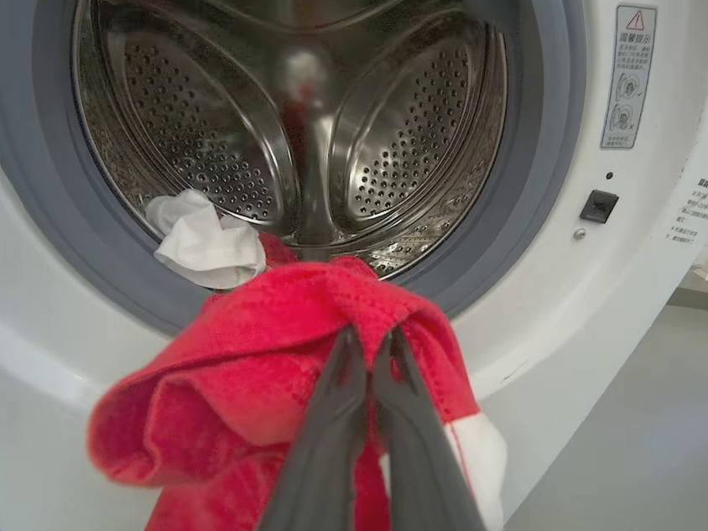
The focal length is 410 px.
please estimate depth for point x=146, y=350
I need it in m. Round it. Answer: 0.28 metres
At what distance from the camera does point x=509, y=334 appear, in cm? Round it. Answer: 31 centimetres
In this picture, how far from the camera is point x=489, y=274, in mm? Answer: 281 millimetres
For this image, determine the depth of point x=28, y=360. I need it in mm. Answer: 260 millimetres
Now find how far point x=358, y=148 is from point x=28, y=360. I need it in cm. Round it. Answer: 39 centimetres
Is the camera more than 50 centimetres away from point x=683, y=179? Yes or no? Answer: No
